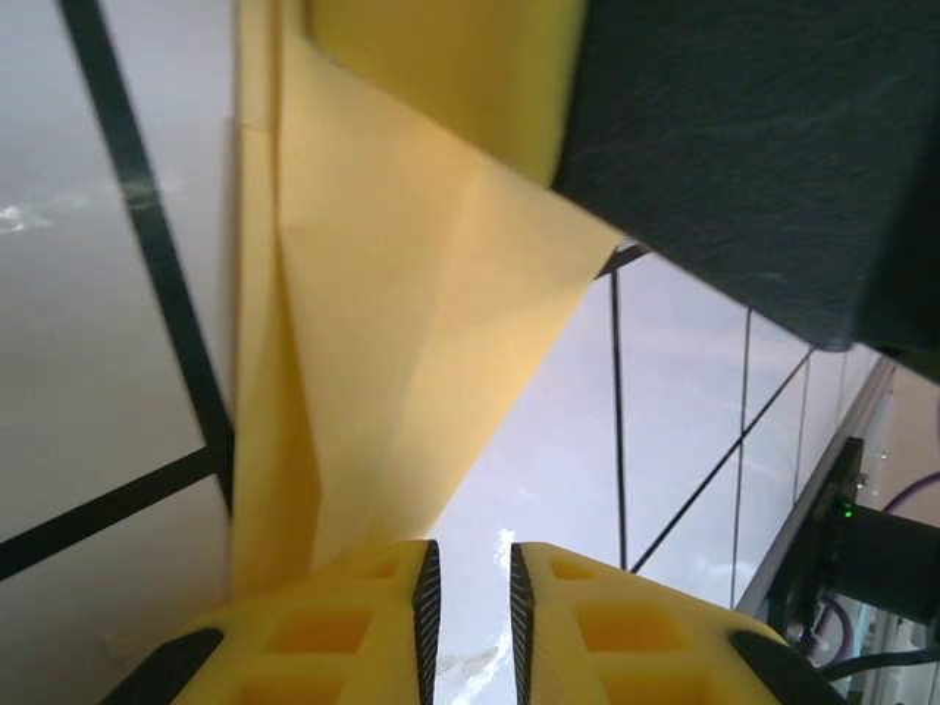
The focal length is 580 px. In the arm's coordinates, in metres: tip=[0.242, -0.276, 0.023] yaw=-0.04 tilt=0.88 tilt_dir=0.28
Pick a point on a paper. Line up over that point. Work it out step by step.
Paper: pixel (397, 338)
Going straight down, the gripper lands at: (407, 533)
Offset right in the image ≈ -0.001 m
Offset up in the image ≈ 0.036 m
Image right, in the arm's axes = (cos(yaw), sin(yaw)) = (cos(-0.04), sin(-0.04)) = (0.999, -0.040)
Image up, in the arm's axes = (-sin(yaw), cos(yaw)) = (0.040, 0.999)
Move = offset right × image right + offset up × image up = -0.001 × (0.999, -0.040) + 0.036 × (0.040, 0.999) = (0.000, 0.036) m
Goal = tip + move = (0.242, -0.276) + (0.000, 0.036) = (0.242, -0.240) m
Length of the move = √(0.000² + 0.036²) = 0.036 m
Lined up before moving (within 0.02 m)? 0.036 ≥ 0.02, so no
